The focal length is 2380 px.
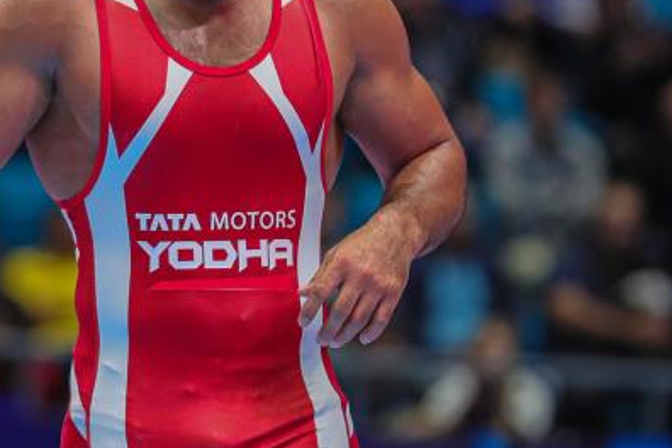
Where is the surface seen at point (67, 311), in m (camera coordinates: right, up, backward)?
(-1.46, -0.47, -12.85)

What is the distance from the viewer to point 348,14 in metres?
6.09

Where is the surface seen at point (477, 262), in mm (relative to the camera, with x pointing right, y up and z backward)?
(808, -218, -13707)

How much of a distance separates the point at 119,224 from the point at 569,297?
7.57 meters

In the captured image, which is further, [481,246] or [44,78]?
[481,246]

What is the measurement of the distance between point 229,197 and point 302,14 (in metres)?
0.52

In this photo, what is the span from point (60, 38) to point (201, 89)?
0.38 m

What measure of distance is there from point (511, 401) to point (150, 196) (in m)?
6.67

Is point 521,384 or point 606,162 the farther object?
point 606,162

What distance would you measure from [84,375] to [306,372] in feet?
1.84

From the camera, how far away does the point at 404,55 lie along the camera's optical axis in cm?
618

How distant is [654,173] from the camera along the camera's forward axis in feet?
48.2

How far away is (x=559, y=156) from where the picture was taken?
14.4m

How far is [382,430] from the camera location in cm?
1204

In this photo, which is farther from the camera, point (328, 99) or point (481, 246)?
point (481, 246)

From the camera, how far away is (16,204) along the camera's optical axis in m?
14.5

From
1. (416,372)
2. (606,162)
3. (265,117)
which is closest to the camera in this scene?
(265,117)

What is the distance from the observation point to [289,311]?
234 inches

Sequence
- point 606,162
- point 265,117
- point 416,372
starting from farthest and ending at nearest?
point 606,162, point 416,372, point 265,117

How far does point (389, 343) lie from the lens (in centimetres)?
1298

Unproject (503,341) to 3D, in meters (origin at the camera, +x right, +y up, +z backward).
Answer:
(0.89, -0.63, -12.76)

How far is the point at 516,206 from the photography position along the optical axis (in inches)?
562

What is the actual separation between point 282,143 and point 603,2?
10.2 m
